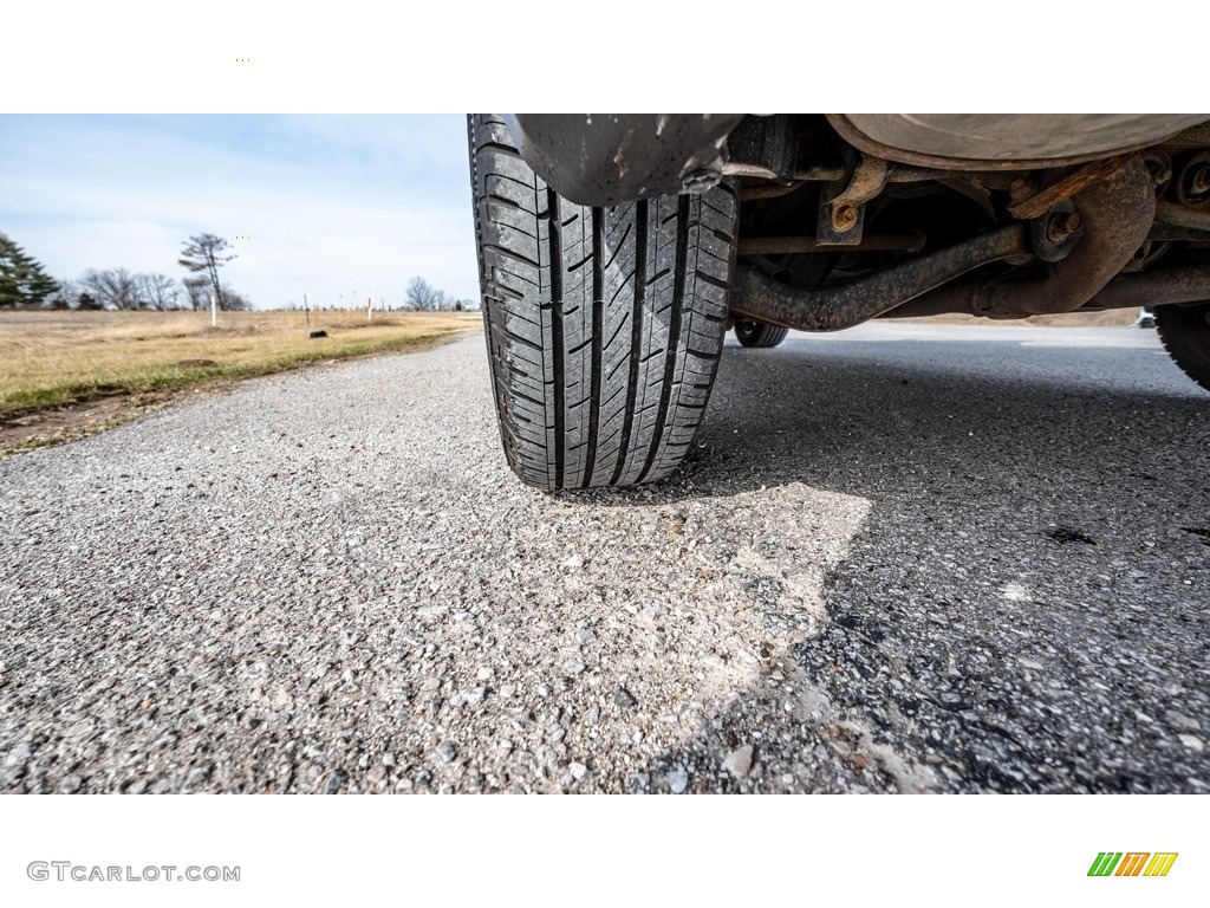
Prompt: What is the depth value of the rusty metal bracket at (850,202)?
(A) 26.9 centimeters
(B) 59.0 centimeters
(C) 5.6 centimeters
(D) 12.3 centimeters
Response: (B) 59.0 centimeters

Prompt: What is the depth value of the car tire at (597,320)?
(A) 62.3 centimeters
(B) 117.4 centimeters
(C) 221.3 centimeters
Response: (A) 62.3 centimeters

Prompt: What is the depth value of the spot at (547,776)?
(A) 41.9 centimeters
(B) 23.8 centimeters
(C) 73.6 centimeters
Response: (A) 41.9 centimeters

